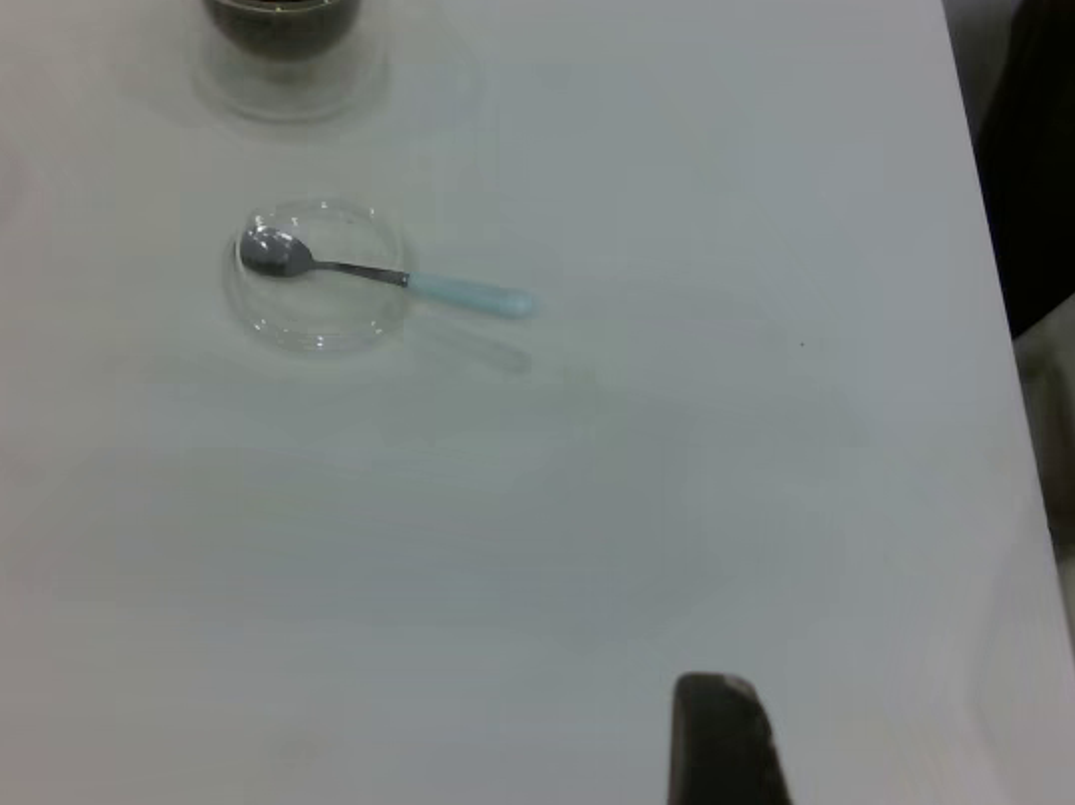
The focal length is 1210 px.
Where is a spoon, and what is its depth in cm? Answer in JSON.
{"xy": [270, 250], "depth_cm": 55.8}
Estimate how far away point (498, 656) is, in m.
0.48
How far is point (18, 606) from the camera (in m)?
0.47
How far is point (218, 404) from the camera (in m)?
0.52
